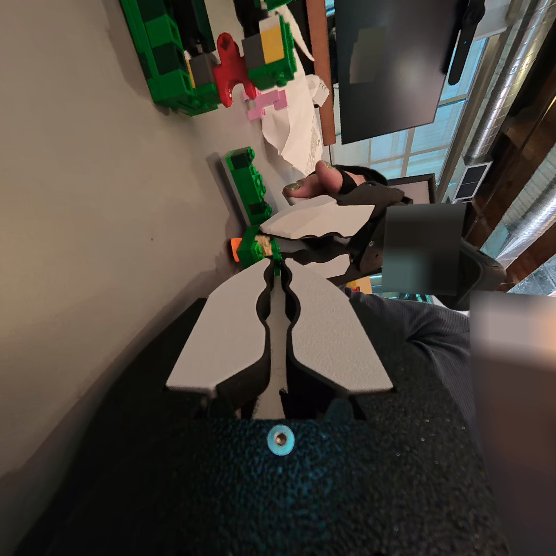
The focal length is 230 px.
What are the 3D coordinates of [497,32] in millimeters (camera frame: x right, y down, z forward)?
(2427, -2712, 2581)

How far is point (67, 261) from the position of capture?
63 mm

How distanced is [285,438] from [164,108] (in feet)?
0.45

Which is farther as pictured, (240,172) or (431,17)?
(431,17)

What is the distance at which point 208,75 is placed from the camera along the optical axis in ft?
0.33

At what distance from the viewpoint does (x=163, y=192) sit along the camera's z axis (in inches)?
3.96

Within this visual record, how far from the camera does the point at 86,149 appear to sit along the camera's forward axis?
7.1 cm

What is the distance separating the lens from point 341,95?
7.635 ft

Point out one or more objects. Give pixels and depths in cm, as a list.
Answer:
- green strip (248, 186): 14.8 cm

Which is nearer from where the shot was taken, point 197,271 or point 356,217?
point 197,271

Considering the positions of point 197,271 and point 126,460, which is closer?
point 126,460

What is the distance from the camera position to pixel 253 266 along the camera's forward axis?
0.384 ft

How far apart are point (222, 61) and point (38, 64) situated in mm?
66

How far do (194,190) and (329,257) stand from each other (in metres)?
0.11

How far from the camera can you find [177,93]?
0.319ft

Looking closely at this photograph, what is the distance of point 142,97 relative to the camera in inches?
3.74

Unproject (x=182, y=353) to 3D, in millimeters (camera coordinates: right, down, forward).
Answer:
(-30, 23, 73)

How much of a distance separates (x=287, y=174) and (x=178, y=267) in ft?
1.03
